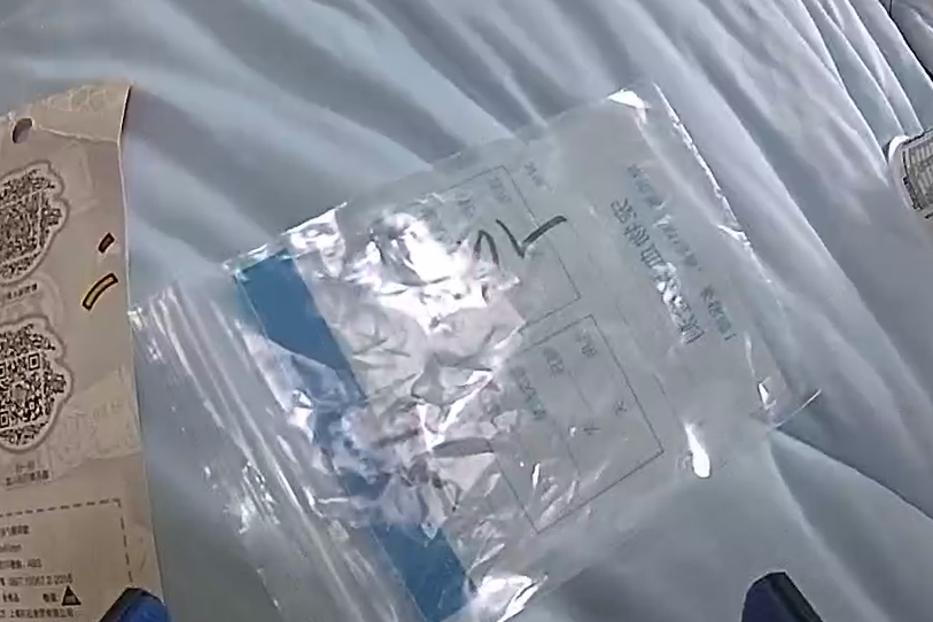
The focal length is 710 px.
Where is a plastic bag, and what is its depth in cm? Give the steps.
Location: (443, 394)
Edges: (366, 198), (601, 552)
Span in pixels = √((601 - 366)² + (552 - 198)²) = 425 px
True span ≈ 9.9 cm
Depth = focal length × true span / span in pixels = 710 × 9.9 / 425 = 16.5 cm
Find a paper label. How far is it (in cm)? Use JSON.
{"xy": [41, 414], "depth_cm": 14.6}
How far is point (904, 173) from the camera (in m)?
0.23
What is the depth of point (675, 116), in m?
0.18
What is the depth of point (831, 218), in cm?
19.7
